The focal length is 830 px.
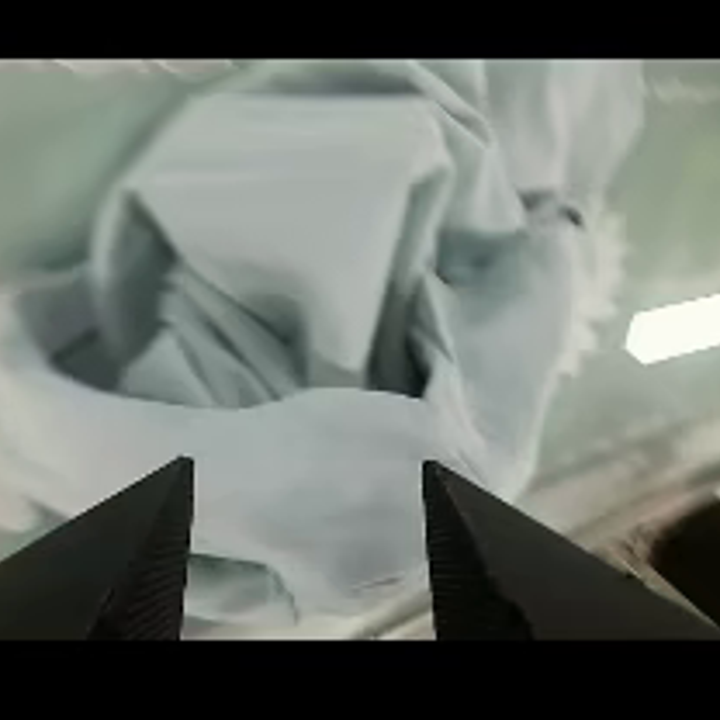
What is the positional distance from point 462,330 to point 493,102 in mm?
102

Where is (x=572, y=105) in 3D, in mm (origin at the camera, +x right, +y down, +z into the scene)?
(100, -120, 397)

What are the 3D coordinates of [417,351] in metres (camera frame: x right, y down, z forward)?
(0.025, -0.004, 0.374)

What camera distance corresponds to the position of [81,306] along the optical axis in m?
0.279

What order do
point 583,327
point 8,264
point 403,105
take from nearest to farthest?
point 8,264 → point 403,105 → point 583,327

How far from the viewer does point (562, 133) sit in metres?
0.400

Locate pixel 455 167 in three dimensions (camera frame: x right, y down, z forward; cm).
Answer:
(4.1, -8.4, 36.4)

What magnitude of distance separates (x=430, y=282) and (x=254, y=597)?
16.1cm

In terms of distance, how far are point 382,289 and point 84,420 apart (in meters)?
0.135

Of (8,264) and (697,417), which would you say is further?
(697,417)

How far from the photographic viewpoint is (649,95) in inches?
16.86

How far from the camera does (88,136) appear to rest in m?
0.264

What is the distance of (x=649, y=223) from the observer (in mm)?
471

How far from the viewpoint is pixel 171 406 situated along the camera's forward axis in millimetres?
308

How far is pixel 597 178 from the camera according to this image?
1.405 ft

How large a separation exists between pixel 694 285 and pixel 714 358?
0.258 feet

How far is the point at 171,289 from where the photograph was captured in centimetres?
29.9

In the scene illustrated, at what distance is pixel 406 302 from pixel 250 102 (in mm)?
115

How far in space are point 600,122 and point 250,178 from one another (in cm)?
19.8

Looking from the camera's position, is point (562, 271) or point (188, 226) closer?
point (188, 226)

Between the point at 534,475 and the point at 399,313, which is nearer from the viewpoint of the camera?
the point at 399,313

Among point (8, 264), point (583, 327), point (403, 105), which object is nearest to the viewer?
point (8, 264)

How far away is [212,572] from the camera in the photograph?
0.350 meters
